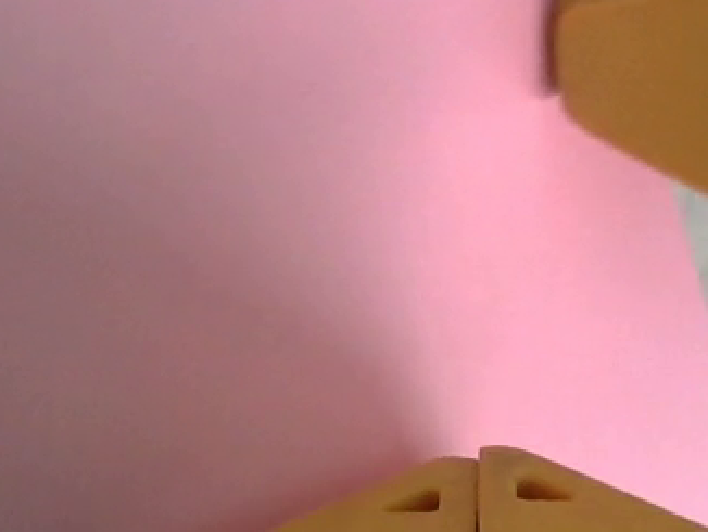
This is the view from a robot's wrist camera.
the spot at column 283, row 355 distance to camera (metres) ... 0.086
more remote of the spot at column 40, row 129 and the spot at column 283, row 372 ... spot at column 283, row 372
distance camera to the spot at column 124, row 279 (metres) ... 0.070
